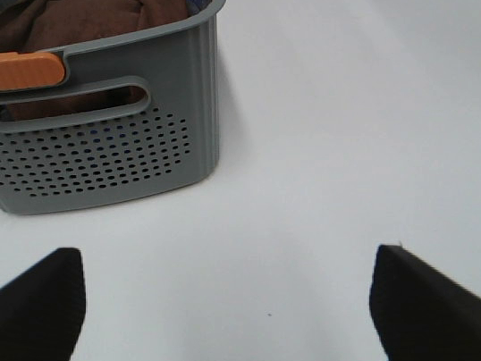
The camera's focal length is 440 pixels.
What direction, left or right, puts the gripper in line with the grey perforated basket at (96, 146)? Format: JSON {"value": "left"}
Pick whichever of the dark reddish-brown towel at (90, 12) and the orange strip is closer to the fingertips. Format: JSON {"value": "orange strip"}
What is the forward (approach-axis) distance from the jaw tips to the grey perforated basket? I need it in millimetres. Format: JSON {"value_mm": 243}
